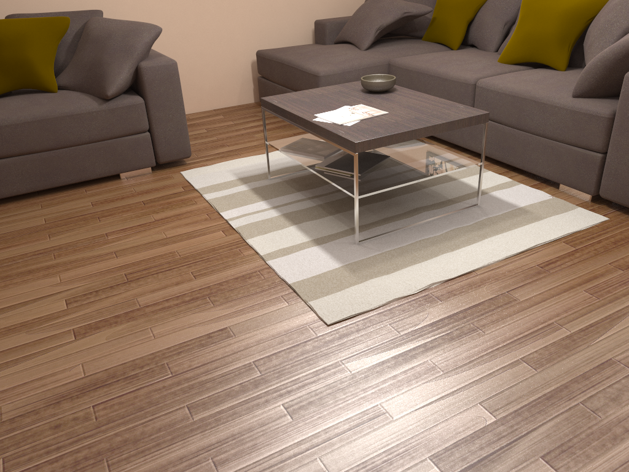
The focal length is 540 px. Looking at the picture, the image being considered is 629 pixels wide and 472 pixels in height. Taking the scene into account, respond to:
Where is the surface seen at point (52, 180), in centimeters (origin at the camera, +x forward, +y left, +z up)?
(360, 173, 36)

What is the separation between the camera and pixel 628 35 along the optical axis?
2897 mm

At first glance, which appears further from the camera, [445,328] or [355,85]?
[355,85]

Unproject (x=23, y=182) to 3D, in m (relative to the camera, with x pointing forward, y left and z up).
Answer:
(3.52, 1.88, 0.35)

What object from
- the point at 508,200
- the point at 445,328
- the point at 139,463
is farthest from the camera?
the point at 508,200

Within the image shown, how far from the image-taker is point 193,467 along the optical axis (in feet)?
5.45

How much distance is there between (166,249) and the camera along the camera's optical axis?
290 centimetres

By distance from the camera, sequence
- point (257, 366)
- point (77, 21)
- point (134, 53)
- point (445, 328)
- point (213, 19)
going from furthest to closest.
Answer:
point (213, 19) → point (77, 21) → point (134, 53) → point (445, 328) → point (257, 366)

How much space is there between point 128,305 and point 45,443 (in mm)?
769

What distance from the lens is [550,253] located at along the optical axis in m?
2.68

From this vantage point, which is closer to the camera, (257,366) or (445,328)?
(257,366)

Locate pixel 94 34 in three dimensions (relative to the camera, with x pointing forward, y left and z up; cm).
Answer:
(375, 151, 139)

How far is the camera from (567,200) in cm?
322

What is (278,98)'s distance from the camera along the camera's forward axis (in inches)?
134

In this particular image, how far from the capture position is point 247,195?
3474mm

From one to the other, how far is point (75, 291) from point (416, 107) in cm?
204

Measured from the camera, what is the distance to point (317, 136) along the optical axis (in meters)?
2.90

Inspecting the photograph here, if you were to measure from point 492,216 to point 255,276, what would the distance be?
54.5 inches

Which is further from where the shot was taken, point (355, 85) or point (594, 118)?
point (355, 85)

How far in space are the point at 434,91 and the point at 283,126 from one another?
1.40 meters

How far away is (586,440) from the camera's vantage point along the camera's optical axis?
5.53 feet

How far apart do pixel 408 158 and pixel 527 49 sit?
146 centimetres

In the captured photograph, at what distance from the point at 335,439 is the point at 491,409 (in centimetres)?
53
